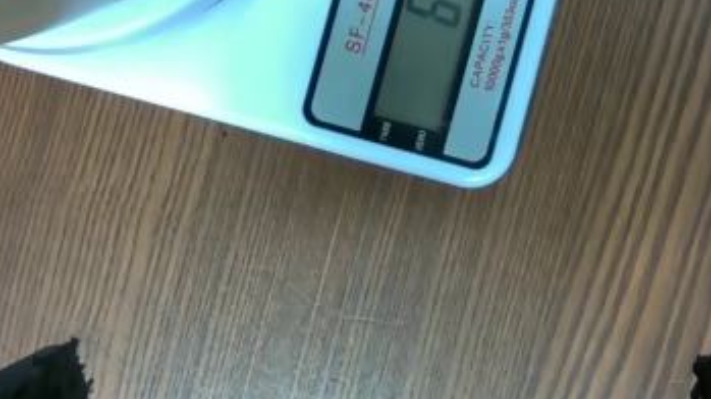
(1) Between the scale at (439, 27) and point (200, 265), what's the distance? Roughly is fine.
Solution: 11 cm
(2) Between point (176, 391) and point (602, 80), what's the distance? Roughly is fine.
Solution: 17 cm
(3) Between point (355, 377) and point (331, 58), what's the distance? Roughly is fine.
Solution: 10 cm
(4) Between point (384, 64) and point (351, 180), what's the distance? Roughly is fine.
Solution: 4 cm
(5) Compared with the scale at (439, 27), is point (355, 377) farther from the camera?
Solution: yep
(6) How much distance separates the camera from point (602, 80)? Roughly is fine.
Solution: 20 cm
